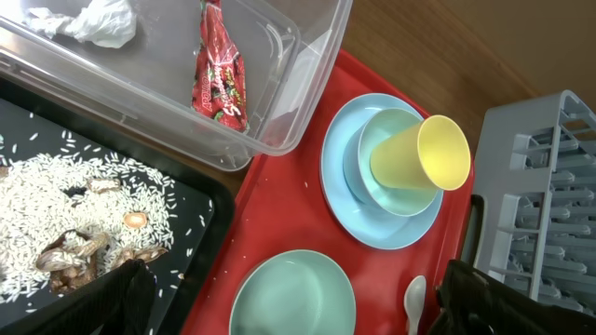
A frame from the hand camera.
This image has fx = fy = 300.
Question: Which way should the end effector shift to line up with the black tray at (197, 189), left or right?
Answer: Left

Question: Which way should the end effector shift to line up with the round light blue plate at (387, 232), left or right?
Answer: Right

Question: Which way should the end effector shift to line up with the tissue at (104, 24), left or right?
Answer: Left

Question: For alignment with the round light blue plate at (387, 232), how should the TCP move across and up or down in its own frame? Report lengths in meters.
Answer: Right by 0.109 metres; down by 0.159 metres

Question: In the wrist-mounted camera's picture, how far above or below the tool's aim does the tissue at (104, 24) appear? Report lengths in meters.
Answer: Up by 0.070 metres

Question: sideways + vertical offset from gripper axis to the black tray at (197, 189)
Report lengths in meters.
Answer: Left by 0.094 metres; down by 0.071 metres

